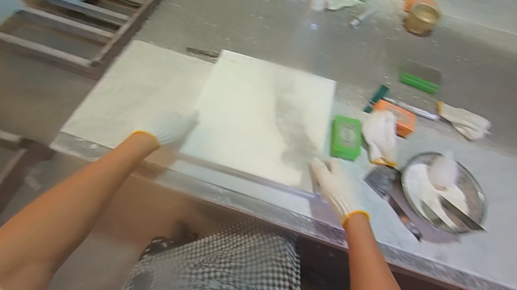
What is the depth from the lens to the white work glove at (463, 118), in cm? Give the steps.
Edges: (436, 111), (489, 133)
Actual span across the view: about 14.9 cm
Span in pixels = sqrt((489 - 436)^2 + (133 - 111)^2) = 57 px
Focal length: about 220 px
Depth = focal length * actual span / span in pixels = 220 * 14.9 / 57 = 57.5 cm
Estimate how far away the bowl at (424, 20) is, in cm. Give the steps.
Edges: (407, 11), (438, 23)
Actual span across the view: about 10.6 cm
Span in pixels = sqrt((438 - 407)^2 + (23 - 11)^2) = 33 px
Depth = focal length * actual span / span in pixels = 220 * 10.6 / 33 = 70.7 cm
